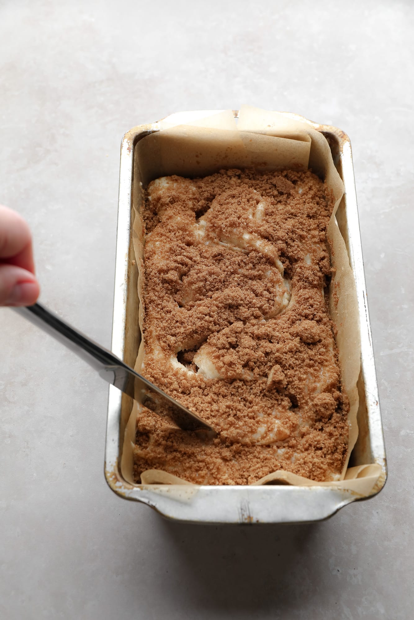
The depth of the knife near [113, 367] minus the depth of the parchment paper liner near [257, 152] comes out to -11.0 centimetres.
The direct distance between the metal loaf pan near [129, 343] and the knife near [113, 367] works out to 5.6 centimetres.
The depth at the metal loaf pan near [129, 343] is 42.5 centimetres.
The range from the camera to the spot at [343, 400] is 42.1 centimetres.
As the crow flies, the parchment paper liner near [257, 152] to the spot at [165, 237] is 7.8 centimetres.
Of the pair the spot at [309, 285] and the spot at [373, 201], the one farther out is the spot at [373, 201].
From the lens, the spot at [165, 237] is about 46.5 centimetres away.
